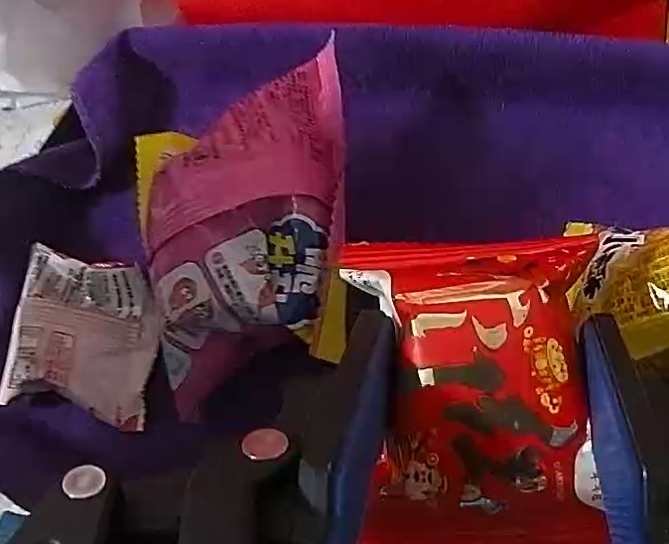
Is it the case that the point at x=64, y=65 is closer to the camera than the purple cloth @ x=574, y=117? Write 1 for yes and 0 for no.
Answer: 0
